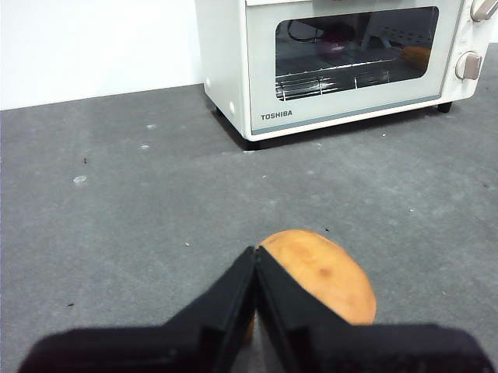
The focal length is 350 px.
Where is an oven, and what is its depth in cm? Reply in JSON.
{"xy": [226, 63], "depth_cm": 43.3}
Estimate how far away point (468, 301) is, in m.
0.256
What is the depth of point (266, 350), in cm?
11.7
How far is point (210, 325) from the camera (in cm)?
7.8
